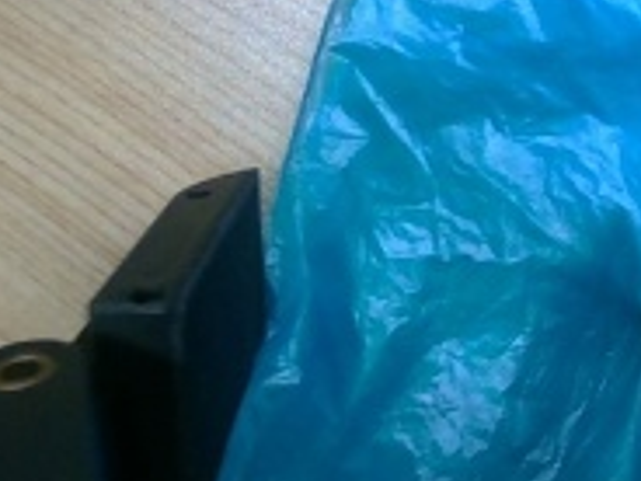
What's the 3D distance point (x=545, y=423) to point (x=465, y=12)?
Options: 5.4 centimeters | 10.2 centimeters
5.4 centimeters
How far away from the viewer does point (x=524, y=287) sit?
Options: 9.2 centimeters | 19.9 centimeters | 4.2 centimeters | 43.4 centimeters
9.2 centimeters
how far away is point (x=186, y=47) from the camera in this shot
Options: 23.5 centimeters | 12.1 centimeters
12.1 centimeters
